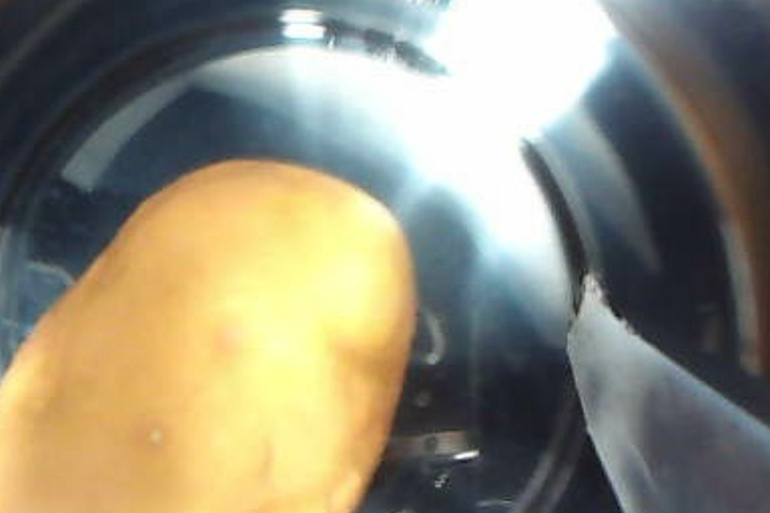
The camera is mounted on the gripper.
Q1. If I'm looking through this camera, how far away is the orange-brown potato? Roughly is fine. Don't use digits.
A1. thirteen centimetres

